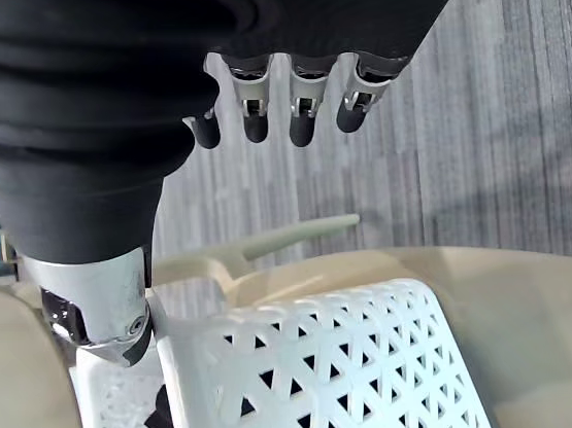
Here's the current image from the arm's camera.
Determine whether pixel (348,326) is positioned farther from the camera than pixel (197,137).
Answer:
No
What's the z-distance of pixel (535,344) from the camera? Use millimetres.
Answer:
Approximately 154 mm
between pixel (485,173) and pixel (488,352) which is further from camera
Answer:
Pixel (485,173)
